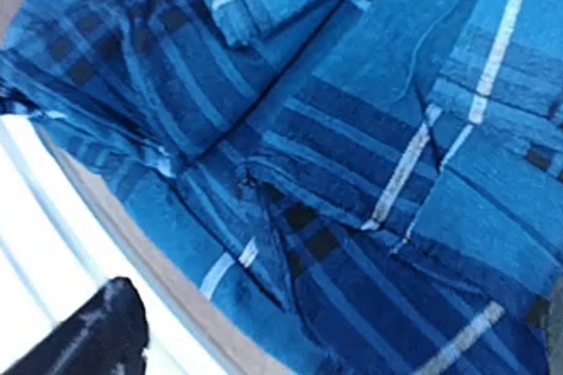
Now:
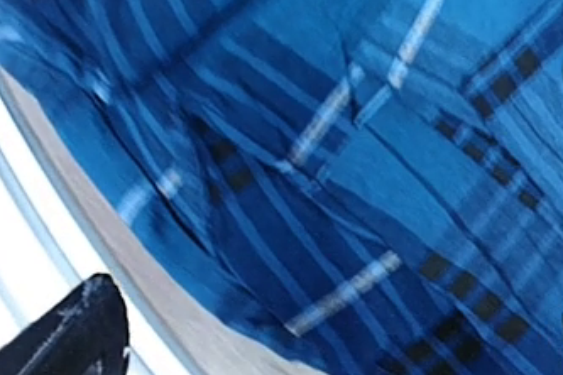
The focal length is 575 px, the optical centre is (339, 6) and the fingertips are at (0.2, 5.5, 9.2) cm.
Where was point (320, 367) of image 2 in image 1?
out of view
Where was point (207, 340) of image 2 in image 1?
out of view
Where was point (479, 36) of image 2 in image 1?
[561, 56]
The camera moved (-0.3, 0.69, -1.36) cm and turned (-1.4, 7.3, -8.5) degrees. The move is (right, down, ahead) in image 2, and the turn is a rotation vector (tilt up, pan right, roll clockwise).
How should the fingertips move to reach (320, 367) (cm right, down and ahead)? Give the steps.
Same point in image 1: out of view, so can't triangulate
Depth ≈ 13.6 cm
Right of the camera ≈ -0.5 cm
Down from the camera ≈ 9.9 cm
From the fingertips = (right, down, depth) − fingertips = (-0.5, 9.9, 13.6) − (0.2, 5.5, 9.2) = (-0.7, 4.4, 4.4) cm
Would closing now pinch that exact spot? no
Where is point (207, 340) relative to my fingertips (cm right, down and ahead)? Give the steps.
Same point in image 1: out of view, so can't triangulate
Depth ≈ 14.8 cm
Right of the camera ≈ -3.9 cm
Down from the camera ≈ 9.9 cm
From the fingertips = (right, down, depth) − fingertips = (-3.9, 9.9, 14.8) − (0.2, 5.5, 9.2) = (-4.1, 4.4, 5.6) cm
Would closing now pinch that exact spot? no
